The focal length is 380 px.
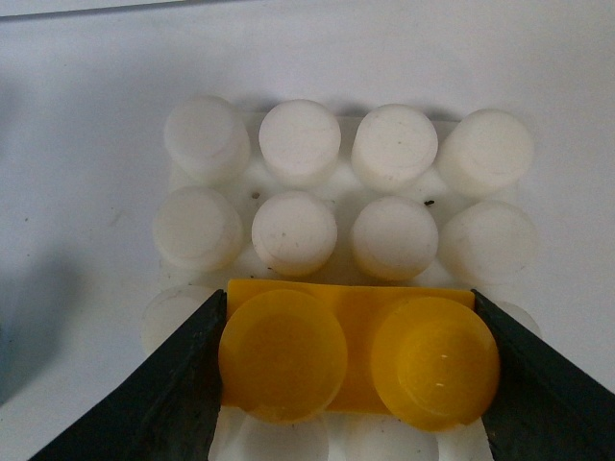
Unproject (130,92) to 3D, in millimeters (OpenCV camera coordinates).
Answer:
(-64, -52, 139)

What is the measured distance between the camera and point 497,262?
10.9 centimetres

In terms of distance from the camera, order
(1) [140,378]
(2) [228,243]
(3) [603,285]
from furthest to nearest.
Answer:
(3) [603,285] > (2) [228,243] > (1) [140,378]

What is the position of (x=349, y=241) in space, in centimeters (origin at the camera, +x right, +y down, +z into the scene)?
(1.4, 0.2, 12.3)

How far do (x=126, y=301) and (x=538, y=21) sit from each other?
0.18 m

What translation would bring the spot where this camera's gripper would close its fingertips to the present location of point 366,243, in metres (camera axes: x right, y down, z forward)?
(0.007, -0.016, 0.007)

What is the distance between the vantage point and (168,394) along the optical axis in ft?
0.21

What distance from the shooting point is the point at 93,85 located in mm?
139

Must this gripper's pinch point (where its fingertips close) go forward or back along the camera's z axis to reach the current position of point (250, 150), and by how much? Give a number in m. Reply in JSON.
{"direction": "forward", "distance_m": 0.024}

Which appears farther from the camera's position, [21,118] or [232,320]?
[21,118]

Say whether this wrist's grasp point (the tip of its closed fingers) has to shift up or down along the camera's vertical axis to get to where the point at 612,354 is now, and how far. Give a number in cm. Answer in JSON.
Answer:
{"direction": "down", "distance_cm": 2.1}

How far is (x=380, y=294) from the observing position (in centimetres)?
9.2

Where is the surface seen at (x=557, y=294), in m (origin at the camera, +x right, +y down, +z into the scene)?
(0.085, 0.020, 0.129)

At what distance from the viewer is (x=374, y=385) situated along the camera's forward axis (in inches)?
3.08

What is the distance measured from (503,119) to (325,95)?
0.06m

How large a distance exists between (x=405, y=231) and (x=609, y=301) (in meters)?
0.08

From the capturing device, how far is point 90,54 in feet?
0.46

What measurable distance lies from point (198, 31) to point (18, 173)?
0.08 metres

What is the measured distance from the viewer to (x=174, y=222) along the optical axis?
0.11 m

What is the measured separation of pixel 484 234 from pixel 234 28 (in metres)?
0.12

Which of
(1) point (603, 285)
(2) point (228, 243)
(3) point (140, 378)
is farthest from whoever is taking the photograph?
(1) point (603, 285)

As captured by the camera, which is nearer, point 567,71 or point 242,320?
point 242,320

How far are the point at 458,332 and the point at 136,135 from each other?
0.12 meters

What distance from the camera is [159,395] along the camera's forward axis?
0.07 meters

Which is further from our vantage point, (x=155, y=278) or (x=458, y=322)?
(x=155, y=278)

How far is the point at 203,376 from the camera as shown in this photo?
0.08 metres

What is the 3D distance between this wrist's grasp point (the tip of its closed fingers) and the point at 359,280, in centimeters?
2.0
